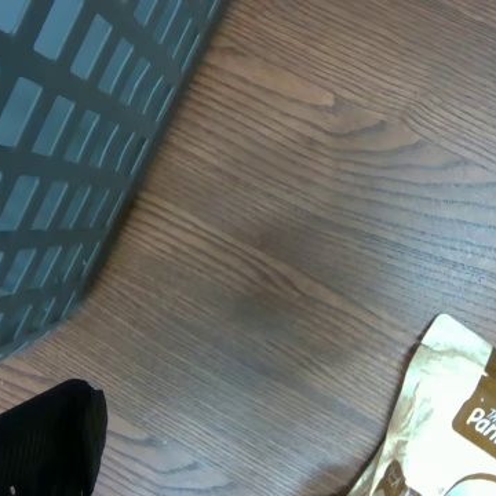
On the wrist cam picture, the gold-and-brown Pantree pouch near column 474, row 427 is away from where the fingers aim, vertically, by 16.4 cm down.
Relative to the gripper, the gold-and-brown Pantree pouch near column 474, row 427 is on the right.
